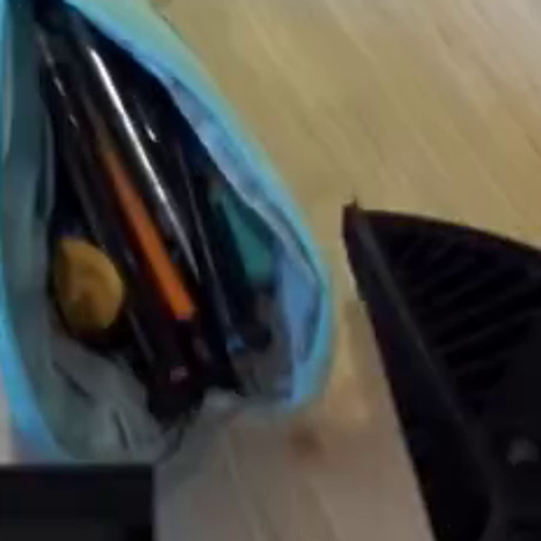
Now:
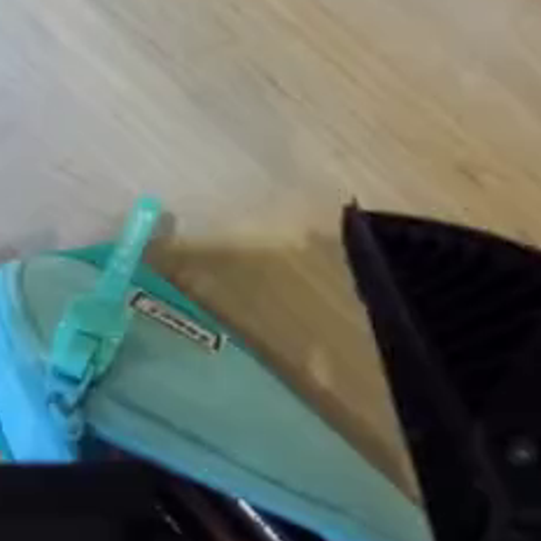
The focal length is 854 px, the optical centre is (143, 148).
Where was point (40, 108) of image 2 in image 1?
out of view
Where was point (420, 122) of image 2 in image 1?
out of view
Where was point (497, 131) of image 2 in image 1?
out of view
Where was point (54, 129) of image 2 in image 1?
out of view
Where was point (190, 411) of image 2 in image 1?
out of view
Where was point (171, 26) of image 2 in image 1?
out of view
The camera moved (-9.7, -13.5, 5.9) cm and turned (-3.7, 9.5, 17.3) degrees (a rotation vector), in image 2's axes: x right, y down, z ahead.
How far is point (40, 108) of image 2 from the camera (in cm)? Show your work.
In image 1: out of view, so can't triangulate
Depth by eye ≈ 34.0 cm
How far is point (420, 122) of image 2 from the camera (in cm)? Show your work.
In image 1: out of view, so can't triangulate
Depth by eye ≈ 33.5 cm
